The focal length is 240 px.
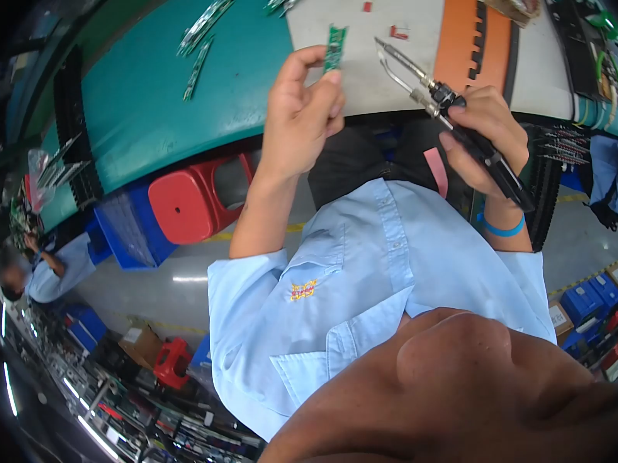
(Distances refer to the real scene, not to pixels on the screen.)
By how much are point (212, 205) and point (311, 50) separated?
66.3cm

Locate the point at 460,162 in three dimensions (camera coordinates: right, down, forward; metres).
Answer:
(0.135, -0.062, 0.176)

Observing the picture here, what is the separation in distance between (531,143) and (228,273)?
0.812 meters

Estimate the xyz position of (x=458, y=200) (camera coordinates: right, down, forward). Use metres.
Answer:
(0.360, -0.075, 0.491)

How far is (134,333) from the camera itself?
183.3 cm

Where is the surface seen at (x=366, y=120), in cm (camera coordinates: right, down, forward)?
(14.0, -27.8, 53.4)

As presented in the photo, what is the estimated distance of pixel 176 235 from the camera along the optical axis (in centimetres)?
79.8

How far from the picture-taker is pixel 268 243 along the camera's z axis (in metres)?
0.347

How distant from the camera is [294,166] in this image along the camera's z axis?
21.3 cm

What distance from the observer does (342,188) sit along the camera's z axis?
0.511 m

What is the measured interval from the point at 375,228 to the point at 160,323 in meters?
2.385

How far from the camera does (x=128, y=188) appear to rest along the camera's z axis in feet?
2.695

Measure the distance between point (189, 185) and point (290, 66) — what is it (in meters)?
0.631

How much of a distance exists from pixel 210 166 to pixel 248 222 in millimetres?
580

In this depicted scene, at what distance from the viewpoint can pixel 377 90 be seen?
0.795 ft

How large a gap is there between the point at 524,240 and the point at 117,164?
765 mm

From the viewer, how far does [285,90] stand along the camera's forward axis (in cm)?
18.4

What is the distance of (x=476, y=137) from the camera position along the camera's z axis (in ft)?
0.509
